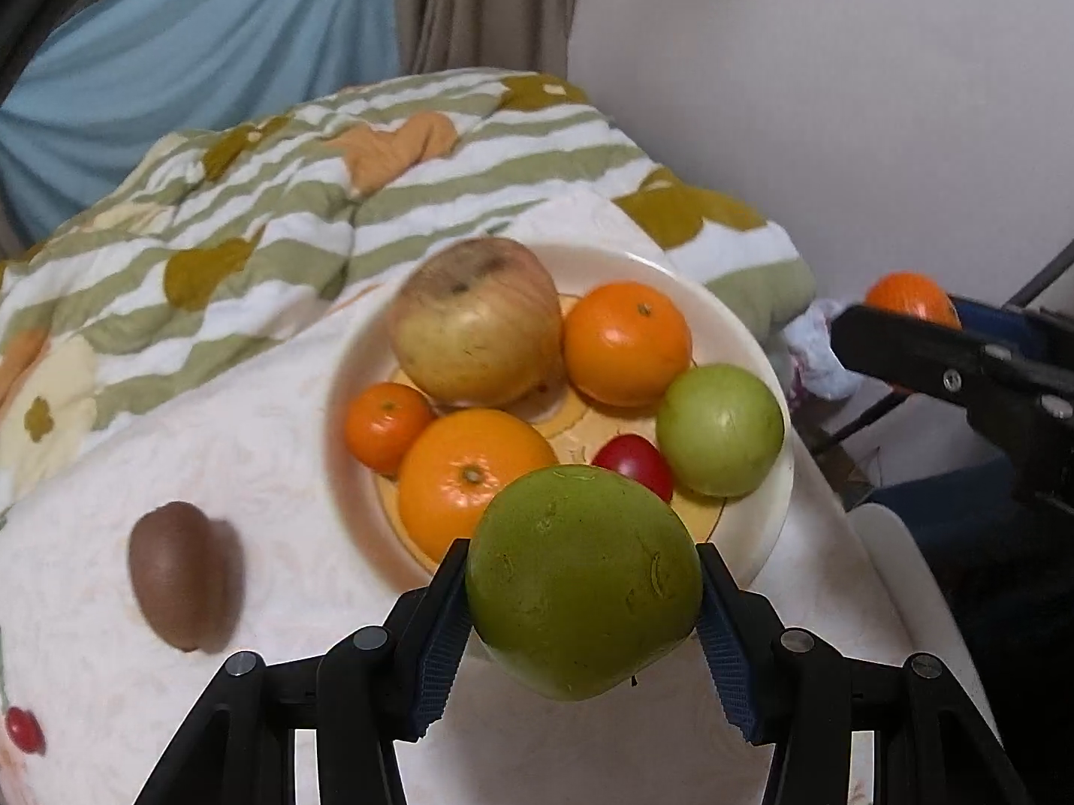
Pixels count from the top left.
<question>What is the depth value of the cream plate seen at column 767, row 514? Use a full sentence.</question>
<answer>The distance between the lens and the cream plate seen at column 767, row 514 is 6.6 inches.</answer>
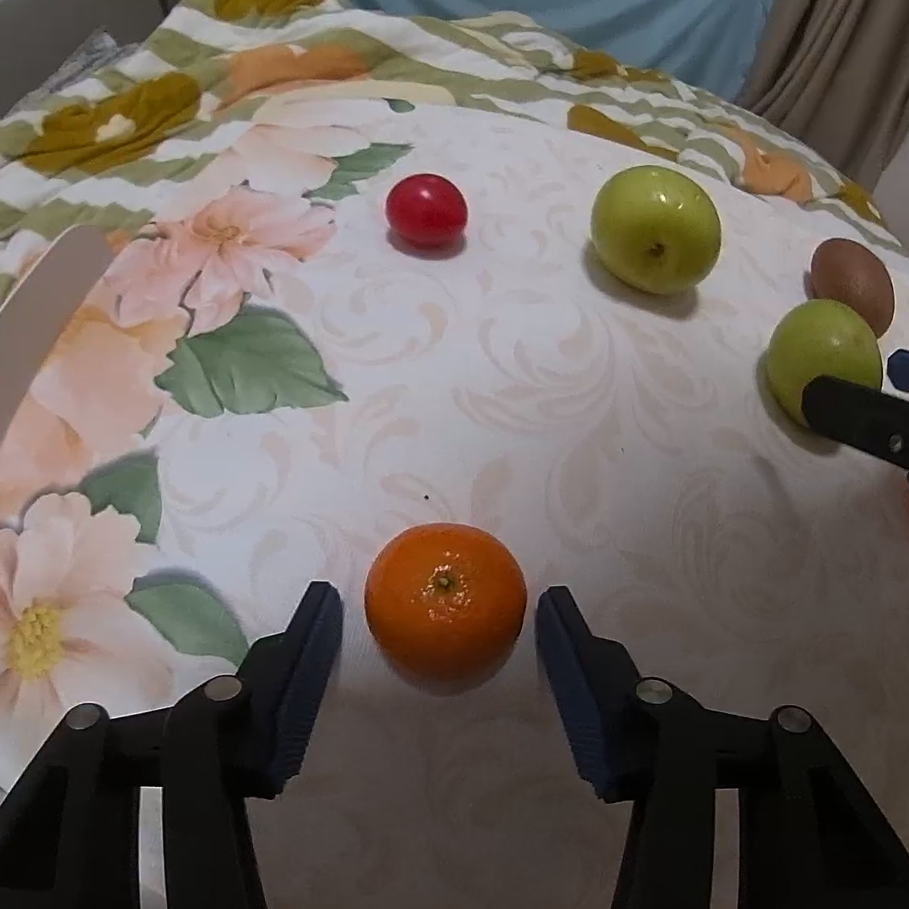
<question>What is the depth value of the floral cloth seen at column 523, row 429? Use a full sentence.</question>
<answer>The distance between the lens and the floral cloth seen at column 523, row 429 is 5.9 inches.</answer>
